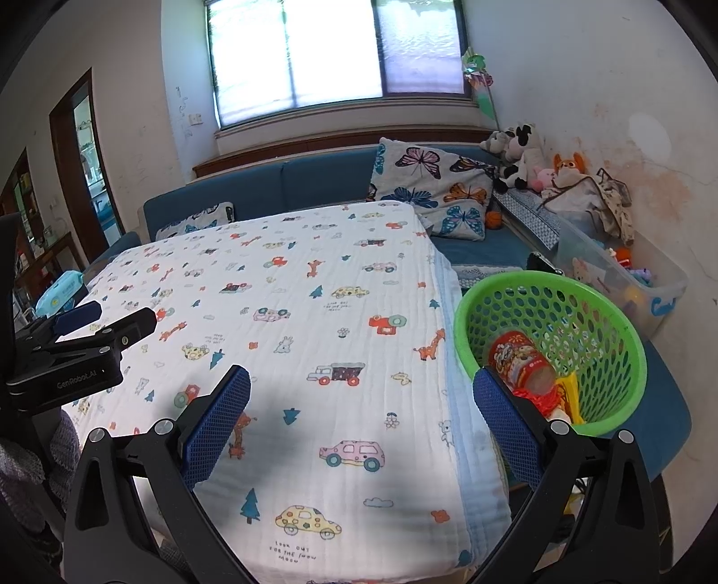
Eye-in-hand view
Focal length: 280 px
Question: I need to know: is pixel 292,329 nearer the camera than pixel 407,116 is?
Answer: yep

Question: From where this photo was taken, how far away is the animal-print cloth-covered counter at 314,324?
Answer: ~33.5 cm

Question: Please tell me the depth of the green perforated plastic basket at 597,310 as seen from the camera.
Answer: ~29.9 cm

Question: Can you estimate how far pixel 154,134 is from the animal-print cloth-covered counter at 314,324?
Answer: ~190.2 cm

Question: I want to know how far the green perforated plastic basket at 597,310 is from pixel 241,351.
Answer: ~49.8 cm

Question: Work out how far pixel 418,241 is from the camera's viewpoint.
Answer: ~47.7 cm

Question: From where this photo was taken, how far away is pixel 259,473?
Answer: ~18.5 cm

